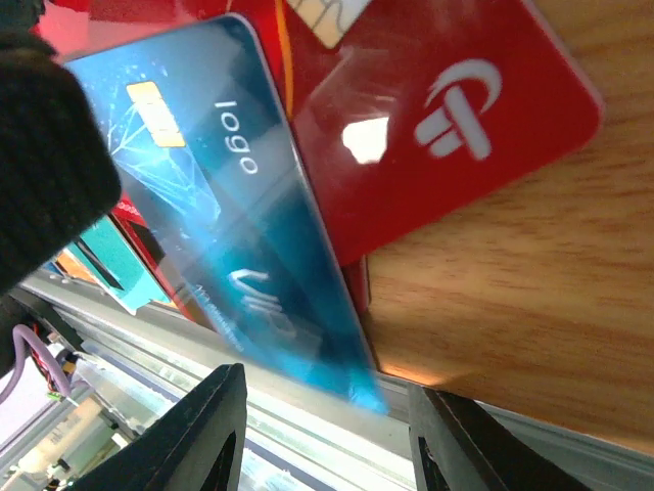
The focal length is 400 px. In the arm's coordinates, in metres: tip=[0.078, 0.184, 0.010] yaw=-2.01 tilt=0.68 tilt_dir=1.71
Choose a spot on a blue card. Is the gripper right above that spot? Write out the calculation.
Blue card: at (185, 101)
Where the gripper would land: (332, 376)
Error right in the picture ≈ -0.026 m
Error up in the picture ≈ 0.064 m
Picture right, in the arm's axes = (cos(yaw), sin(yaw)) = (cos(-2.01), sin(-2.01)) = (-0.425, -0.905)
Picture up, in the arm's axes = (-sin(yaw), cos(yaw)) = (0.905, -0.425)
Move = error right × picture right + error up × picture up = -0.026 × (-0.425, -0.905) + 0.064 × (0.905, -0.425) = (0.069, -0.004) m
Target = tip + move = (0.078, 0.184) + (0.069, -0.004) = (0.147, 0.180) m
Distance to move = √(0.069² + (-0.004)²) = 0.069 m
Lined up (within 0.02 m)? 0.069 ≥ 0.02, so no
